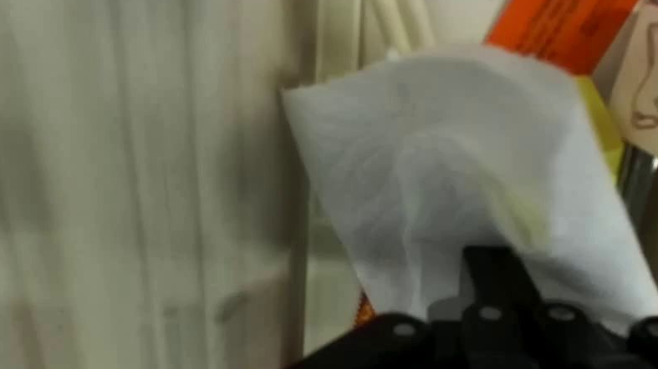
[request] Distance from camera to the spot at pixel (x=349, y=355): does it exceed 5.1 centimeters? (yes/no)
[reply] Yes
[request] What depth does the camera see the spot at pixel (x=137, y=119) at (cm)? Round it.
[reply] 15 centimeters
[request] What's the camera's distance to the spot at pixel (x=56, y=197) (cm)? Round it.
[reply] 16 centimeters
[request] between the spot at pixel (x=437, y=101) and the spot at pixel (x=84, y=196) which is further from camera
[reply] The spot at pixel (x=84, y=196)
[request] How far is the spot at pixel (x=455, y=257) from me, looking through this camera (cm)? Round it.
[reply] 16 centimeters
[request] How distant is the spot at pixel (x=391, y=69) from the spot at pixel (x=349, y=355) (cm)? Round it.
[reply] 6 centimeters
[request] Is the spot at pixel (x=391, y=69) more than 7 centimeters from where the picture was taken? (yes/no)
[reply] Yes
